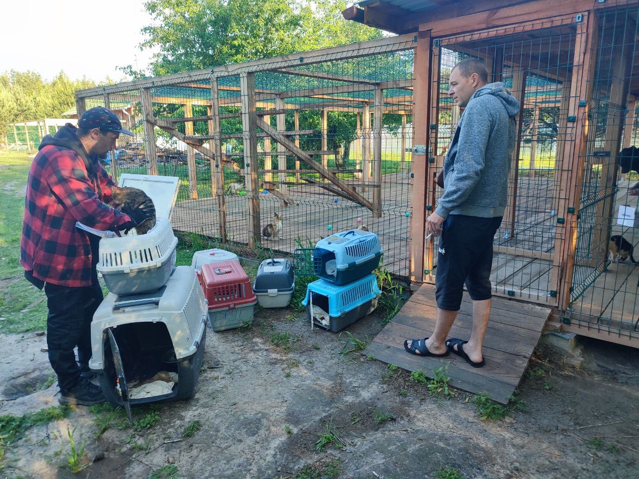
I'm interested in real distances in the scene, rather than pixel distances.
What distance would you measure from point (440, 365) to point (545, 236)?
4.14 m

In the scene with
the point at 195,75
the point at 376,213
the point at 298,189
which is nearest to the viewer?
the point at 195,75

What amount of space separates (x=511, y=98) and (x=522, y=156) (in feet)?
11.7

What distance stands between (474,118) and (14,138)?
123 ft

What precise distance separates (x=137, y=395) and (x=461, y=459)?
205 cm

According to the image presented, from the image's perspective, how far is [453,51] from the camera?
15.6 ft

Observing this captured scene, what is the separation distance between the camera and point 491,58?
5.59 m

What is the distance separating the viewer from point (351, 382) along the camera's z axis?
10.5ft

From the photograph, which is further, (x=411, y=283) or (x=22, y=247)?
(x=411, y=283)

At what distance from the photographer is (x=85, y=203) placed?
8.98ft

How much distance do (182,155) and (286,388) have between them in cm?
582

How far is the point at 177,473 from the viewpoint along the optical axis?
2.36m

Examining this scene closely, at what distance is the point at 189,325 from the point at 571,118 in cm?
313

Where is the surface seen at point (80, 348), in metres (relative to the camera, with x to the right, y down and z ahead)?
(-1.75, 0.80, 3.18)

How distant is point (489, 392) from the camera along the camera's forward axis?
289 centimetres

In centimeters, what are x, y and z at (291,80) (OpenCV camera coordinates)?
(-57, -320, 875)

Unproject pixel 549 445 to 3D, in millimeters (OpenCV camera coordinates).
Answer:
(1313, 1176, 2486)

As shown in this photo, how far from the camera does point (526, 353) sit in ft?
10.4

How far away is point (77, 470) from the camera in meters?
2.37

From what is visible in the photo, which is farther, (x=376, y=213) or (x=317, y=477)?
(x=376, y=213)

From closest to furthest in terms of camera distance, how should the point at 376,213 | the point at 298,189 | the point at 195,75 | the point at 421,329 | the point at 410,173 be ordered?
the point at 421,329 → the point at 410,173 → the point at 195,75 → the point at 376,213 → the point at 298,189

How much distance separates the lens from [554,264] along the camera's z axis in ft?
11.5

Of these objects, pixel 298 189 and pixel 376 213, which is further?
pixel 298 189
